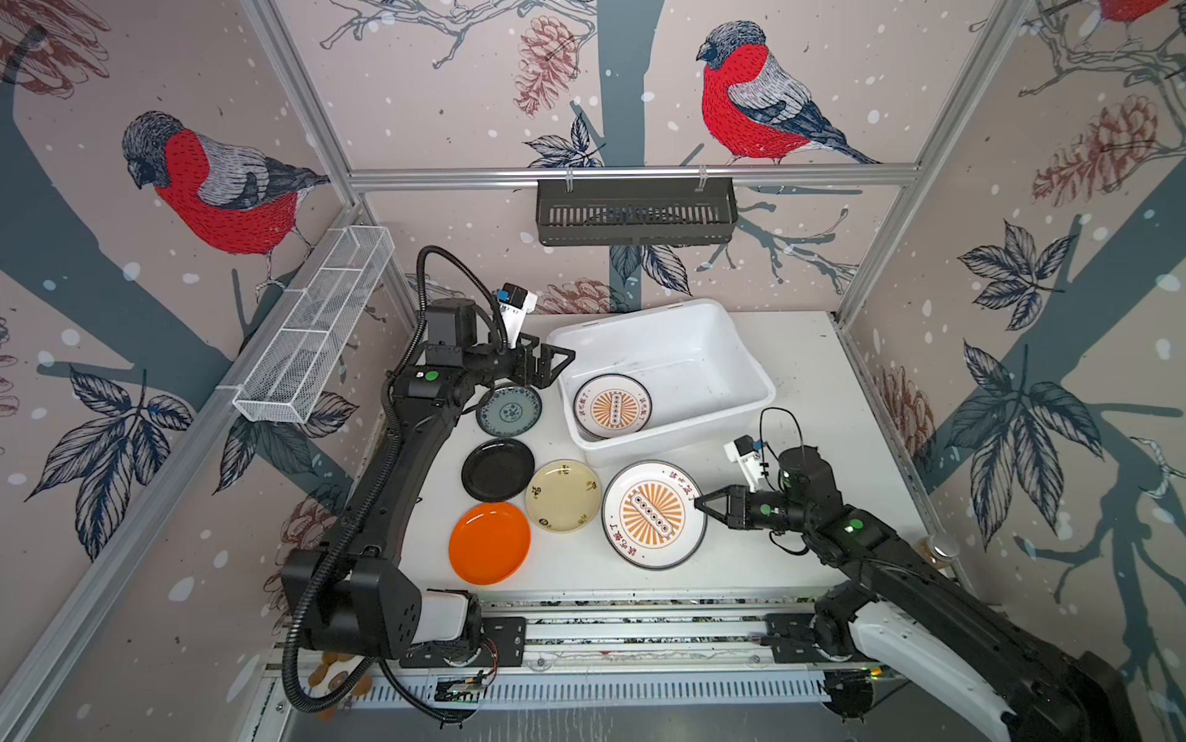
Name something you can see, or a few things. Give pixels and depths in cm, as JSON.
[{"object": "white plate orange sunburst", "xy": [602, 427], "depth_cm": 100.3}, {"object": "black plate", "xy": [492, 470], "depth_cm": 92.8}, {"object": "black hanging wire basket", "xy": [700, 211], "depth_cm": 95.4}, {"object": "black corrugated cable conduit", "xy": [359, 530], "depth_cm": 42.1}, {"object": "small glass jar", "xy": [942, 546], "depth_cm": 73.6}]
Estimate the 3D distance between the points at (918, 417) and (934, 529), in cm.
22.9
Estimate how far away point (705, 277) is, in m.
1.187
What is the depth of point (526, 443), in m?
0.997
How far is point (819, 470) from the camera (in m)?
0.612
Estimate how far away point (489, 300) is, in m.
0.657
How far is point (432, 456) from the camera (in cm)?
52.1
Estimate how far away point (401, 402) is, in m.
0.528
